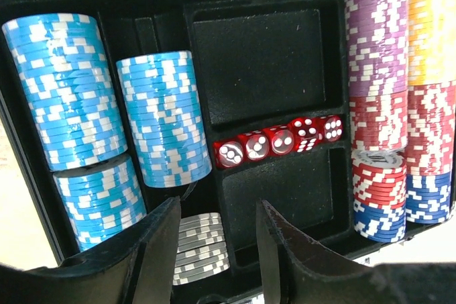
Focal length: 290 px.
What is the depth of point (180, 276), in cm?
17.6
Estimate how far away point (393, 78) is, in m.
0.18
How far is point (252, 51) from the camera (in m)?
0.19
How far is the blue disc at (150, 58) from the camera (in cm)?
13.9
